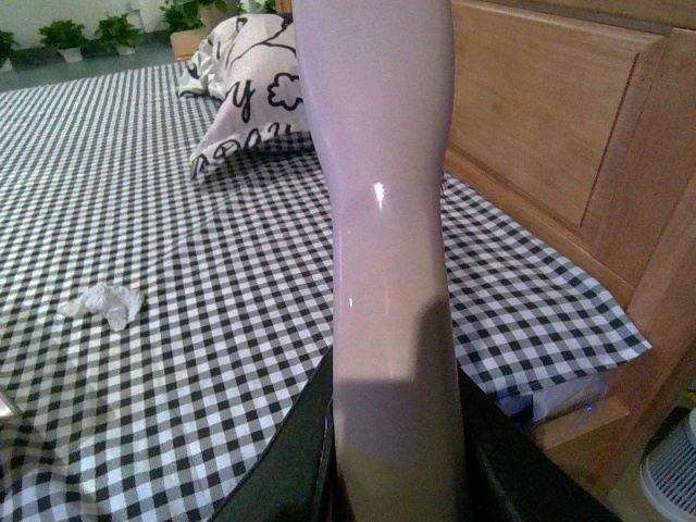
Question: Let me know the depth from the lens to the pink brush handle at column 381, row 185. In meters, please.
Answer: 0.09

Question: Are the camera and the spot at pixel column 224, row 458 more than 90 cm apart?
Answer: No

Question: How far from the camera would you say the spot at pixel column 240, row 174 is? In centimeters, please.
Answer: 74

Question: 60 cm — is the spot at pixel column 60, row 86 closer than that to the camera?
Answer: No

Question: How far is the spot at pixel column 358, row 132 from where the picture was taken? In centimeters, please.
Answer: 9

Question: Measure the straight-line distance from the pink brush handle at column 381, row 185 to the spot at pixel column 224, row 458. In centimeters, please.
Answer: 33

